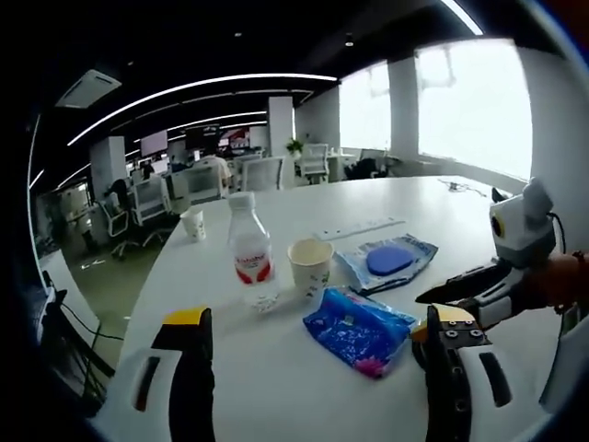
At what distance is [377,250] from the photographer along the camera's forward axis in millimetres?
399

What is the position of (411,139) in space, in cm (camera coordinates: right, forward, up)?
(150.9, 250.8, 134.4)

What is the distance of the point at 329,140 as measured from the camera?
4.732m

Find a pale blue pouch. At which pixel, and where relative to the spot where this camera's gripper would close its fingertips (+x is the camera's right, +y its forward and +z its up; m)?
(386,263), offset (0.143, 0.226, -0.020)

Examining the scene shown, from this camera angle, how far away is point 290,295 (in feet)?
1.011

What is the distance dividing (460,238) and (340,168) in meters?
2.911

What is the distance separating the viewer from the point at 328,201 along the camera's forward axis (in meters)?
0.778

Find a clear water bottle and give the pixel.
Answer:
(250, 261)

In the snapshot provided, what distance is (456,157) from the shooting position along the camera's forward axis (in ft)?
6.211

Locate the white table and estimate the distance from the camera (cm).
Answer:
[433, 212], 63.0 cm

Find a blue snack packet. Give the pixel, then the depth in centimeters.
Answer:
(357, 330), 21.8 centimeters

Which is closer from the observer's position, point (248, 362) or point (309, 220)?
point (248, 362)

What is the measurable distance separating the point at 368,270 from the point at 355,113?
4.200 m

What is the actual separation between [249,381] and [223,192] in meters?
2.195

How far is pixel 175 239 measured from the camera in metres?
0.510

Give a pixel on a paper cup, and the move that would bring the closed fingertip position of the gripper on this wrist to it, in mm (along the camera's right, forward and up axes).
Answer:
(311, 266), offset (0, 128, -1)

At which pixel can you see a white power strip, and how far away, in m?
(357, 227), 0.533 m

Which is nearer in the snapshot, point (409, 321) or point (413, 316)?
point (409, 321)

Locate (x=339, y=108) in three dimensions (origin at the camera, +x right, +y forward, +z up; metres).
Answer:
(0.612, 4.041, 2.856)

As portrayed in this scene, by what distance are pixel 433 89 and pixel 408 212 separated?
2.611m

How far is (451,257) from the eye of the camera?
364 millimetres

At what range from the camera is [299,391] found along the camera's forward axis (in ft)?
0.512

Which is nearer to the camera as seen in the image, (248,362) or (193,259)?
(248,362)
